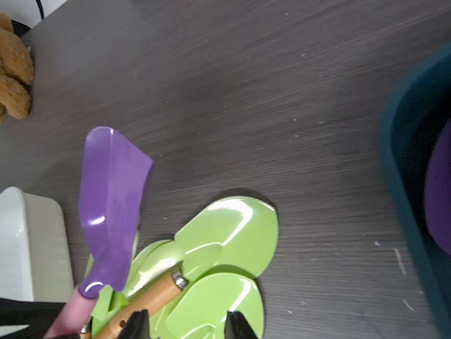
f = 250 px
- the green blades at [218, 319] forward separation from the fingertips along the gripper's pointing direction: 0.088 meters.
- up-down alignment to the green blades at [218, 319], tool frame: Down: 0.118 meters.
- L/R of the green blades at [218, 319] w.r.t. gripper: Right.
